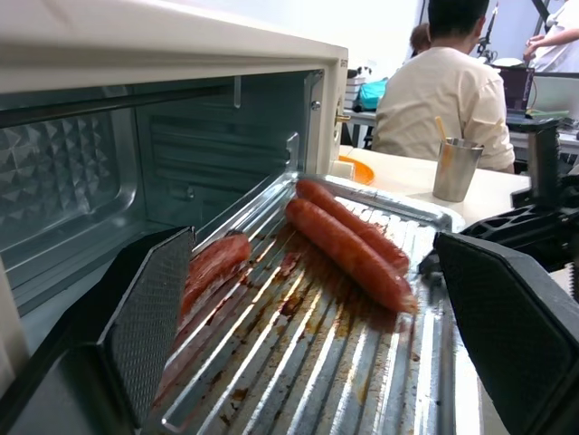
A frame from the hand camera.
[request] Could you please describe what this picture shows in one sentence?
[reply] A gripper's black fingers frame a ridged metal tray holding reddish sausages in front of an open toaster oven, with people and work tables in the background.
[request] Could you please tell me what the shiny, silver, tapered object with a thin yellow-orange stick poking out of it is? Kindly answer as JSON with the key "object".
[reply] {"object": "metal cup"}
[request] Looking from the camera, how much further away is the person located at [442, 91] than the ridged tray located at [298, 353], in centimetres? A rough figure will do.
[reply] Around 79 centimetres.
